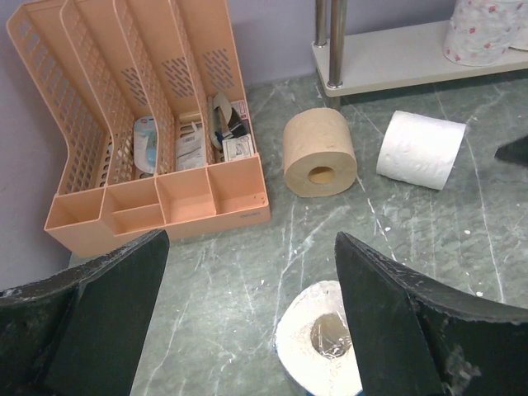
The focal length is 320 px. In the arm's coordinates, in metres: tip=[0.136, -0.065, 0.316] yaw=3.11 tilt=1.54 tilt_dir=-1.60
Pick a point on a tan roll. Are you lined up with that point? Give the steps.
Tan roll: pixel (319, 158)
Going straight down, the gripper lands at: (291, 349)
Error right in the image ≈ 0.051 m
Error up in the image ≈ 0.265 m
Image right, in the arm's axes = (cos(yaw), sin(yaw)) = (cos(3.11), sin(3.11)) = (-1.000, 0.032)
Image up, in the arm's axes = (-sin(yaw), cos(yaw)) = (-0.032, -1.000)
Move = error right * image right + error up * image up = 0.051 * (-1.000, 0.032) + 0.265 * (-0.032, -1.000) = (-0.059, -0.263) m
New position = tip + move = (0.136, -0.065) + (-0.059, -0.263) = (0.077, -0.328) m
Distance to move = sqrt((-0.059)^2 + (-0.263)^2) = 0.270 m
Lined up (within 0.02 m)? 0.270 >= 0.02, so no
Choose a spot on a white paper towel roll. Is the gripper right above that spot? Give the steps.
White paper towel roll: pixel (421, 146)
Going straight down, the gripper lands at: (291, 349)
Error right in the image ≈ 0.197 m
Error up in the image ≈ 0.273 m
Image right, in the arm's axes = (cos(yaw), sin(yaw)) = (cos(3.11), sin(3.11)) = (-1.000, 0.032)
Image up, in the arm's axes = (-sin(yaw), cos(yaw)) = (-0.032, -1.000)
Move = error right * image right + error up * image up = 0.197 * (-1.000, 0.032) + 0.273 * (-0.032, -1.000) = (-0.206, -0.267) m
New position = tip + move = (0.136, -0.065) + (-0.206, -0.267) = (-0.070, -0.332) m
Distance to move = sqrt((-0.206)^2 + (-0.267)^2) = 0.337 m
Lined up (within 0.02 m)? 0.337 >= 0.02, so no
